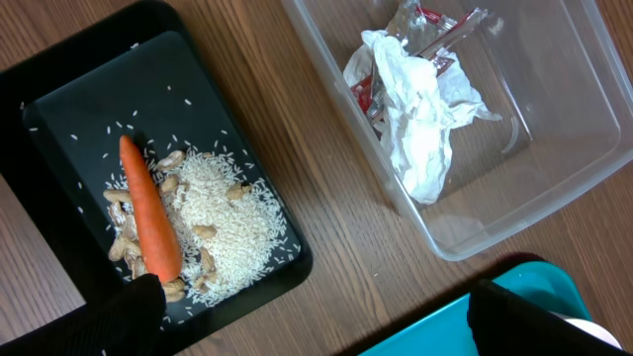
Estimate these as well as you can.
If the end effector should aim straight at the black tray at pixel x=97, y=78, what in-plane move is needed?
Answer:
Left by 20.3 cm, up by 2.7 cm.
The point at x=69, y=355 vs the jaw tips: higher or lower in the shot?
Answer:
Lower.
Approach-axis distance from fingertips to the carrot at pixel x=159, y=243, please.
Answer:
15.6 cm.
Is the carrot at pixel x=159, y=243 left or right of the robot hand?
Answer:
Left.
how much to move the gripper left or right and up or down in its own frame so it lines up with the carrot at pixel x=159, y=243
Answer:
Left by 13.9 cm, down by 10.2 cm.
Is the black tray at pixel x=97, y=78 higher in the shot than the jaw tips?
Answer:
Yes.
